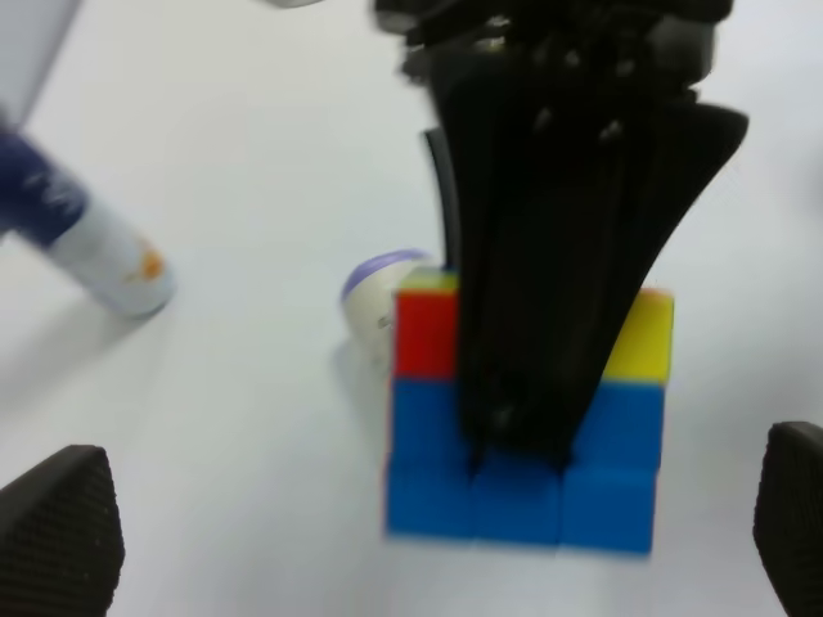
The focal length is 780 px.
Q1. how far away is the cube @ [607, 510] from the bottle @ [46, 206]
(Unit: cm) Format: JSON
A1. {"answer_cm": 31.2}

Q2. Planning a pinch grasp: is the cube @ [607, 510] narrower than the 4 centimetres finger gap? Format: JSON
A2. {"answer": true}

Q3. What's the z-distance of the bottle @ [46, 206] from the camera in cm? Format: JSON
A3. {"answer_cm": 37.1}

